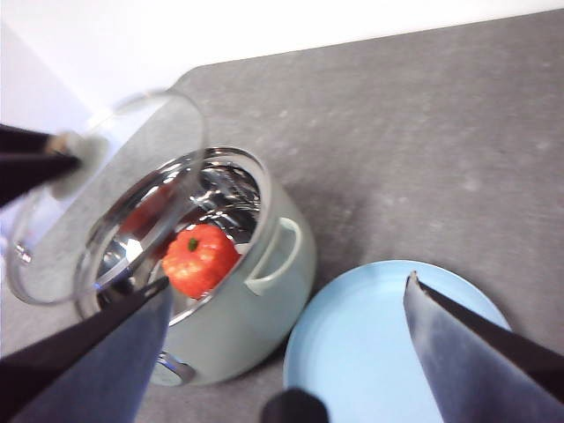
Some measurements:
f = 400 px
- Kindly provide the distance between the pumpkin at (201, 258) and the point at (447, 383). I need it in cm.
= 32.9
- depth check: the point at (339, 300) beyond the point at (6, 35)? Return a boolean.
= False
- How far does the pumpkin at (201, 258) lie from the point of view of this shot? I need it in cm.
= 40.6
